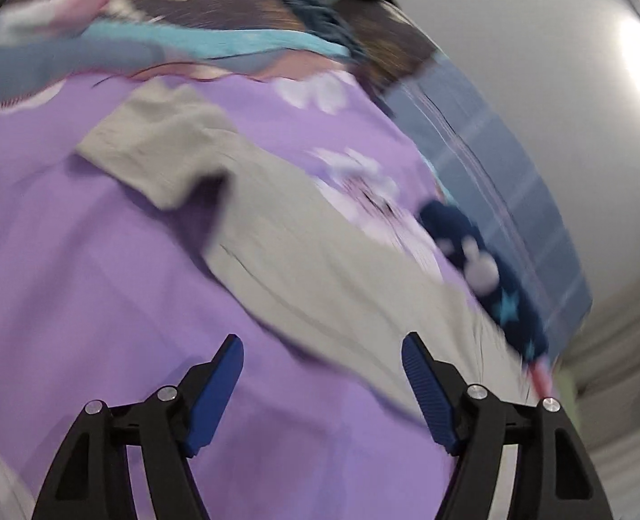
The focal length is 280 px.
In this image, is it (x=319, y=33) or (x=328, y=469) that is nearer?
(x=328, y=469)

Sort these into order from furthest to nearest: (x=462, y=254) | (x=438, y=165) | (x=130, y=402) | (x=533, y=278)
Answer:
(x=533, y=278)
(x=438, y=165)
(x=462, y=254)
(x=130, y=402)

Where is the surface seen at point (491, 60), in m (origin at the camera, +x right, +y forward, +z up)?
(0.743, 0.798, 0.884)

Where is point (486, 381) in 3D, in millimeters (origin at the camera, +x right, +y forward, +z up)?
(193, 257, -140)

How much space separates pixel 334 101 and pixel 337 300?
0.391 m

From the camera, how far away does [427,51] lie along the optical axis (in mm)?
787

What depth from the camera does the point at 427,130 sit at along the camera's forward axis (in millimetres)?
769

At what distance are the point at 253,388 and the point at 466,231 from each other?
0.443m

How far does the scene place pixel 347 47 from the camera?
69.0 centimetres

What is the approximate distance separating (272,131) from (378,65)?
846mm

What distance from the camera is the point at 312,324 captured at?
0.512 ft

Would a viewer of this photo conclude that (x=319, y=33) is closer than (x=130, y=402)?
No

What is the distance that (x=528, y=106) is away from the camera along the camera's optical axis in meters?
0.826

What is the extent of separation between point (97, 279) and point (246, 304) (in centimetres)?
7.7

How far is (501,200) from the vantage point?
849mm

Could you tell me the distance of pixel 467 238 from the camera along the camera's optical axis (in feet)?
1.420

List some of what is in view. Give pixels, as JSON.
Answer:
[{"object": "sheet", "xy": [79, 298]}]

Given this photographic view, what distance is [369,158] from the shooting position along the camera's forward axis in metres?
0.402
